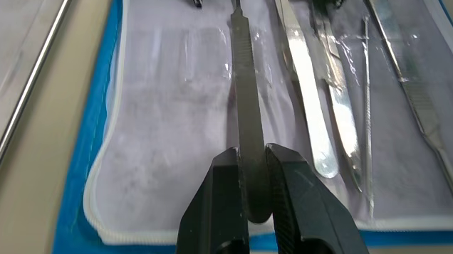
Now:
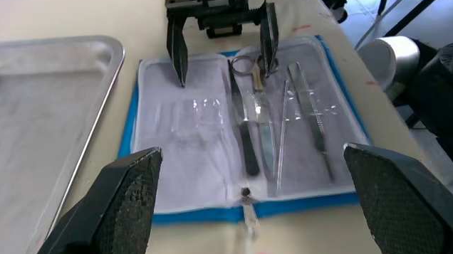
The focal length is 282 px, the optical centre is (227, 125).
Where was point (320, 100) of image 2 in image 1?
[422, 58]
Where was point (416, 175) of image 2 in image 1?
on the gripper
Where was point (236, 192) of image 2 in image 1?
hidden
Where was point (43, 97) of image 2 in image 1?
out of view
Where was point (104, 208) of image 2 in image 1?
on the gripper
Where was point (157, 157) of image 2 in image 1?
on the gripper
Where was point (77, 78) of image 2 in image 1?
out of view
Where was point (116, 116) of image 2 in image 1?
[81, 41]
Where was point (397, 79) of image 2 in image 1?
out of view
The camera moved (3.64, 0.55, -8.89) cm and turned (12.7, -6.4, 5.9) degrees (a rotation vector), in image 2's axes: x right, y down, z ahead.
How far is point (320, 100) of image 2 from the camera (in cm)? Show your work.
Match in image 1: (422, 58)
Lens distortion: small
With the camera's turn undone = (422, 58) rotated by (-12.7, 6.4, -5.9) degrees = (459, 97)
Shift in x = 459 - 320 = 139 px
Pixels from centre = 459 - 227 = 232 px
Depth = (focal length * move right - pixels from centre * move ahead) / shift = (282 * 3.64 - 232 * (-8.89)) / 139 = (1026.48 - (-2062.48)) / 139 = 3088.96 / 139 = 22.2 cm
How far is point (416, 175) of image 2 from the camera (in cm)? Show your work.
Match in image 1: it moves with the camera, so can't triangulate
Depth: about 6.9 cm
